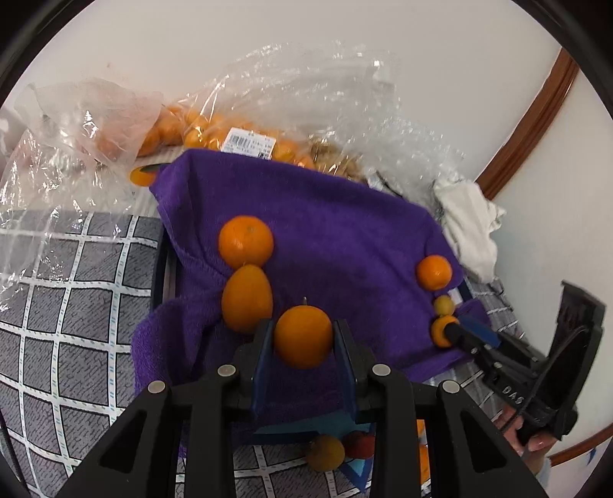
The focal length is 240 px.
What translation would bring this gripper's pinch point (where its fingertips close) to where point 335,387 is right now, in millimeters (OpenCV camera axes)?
(22, 48, 14)

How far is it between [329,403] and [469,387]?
0.21 m

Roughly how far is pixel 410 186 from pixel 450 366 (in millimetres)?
311

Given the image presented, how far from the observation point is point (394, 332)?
19.3 centimetres

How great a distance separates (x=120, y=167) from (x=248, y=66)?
0.20 metres

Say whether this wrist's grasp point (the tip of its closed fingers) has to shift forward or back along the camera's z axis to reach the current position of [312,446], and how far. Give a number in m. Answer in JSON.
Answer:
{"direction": "back", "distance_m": 0.022}

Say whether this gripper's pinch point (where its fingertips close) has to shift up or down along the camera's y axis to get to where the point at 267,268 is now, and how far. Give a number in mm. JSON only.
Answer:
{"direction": "up", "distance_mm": 33}

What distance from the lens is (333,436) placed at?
117 mm

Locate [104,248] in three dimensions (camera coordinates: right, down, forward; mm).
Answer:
(-144, -13, 125)

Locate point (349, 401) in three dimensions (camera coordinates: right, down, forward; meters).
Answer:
(0.016, 0.047, 0.071)

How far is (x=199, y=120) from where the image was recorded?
21.8cm

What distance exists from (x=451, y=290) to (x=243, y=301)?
269mm

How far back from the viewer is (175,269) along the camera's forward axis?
0.13 m

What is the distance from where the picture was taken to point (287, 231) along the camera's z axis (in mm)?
209

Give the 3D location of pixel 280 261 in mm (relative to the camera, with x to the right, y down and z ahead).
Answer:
(-18, -4, 187)

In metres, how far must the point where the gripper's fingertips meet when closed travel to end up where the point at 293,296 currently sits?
0.04

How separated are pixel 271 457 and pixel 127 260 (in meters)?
0.16

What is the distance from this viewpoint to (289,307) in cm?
16.7

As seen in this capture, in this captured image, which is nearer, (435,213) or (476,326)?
(476,326)

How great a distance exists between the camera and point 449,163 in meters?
0.31

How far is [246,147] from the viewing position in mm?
236

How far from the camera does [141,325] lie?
8.9 cm

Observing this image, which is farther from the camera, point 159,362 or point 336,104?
point 336,104

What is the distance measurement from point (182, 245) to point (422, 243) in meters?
0.29

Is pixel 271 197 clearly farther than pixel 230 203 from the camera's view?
Yes

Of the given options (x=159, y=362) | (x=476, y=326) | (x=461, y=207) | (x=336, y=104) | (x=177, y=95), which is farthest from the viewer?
(x=461, y=207)

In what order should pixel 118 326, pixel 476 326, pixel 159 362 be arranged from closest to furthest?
pixel 159 362, pixel 118 326, pixel 476 326
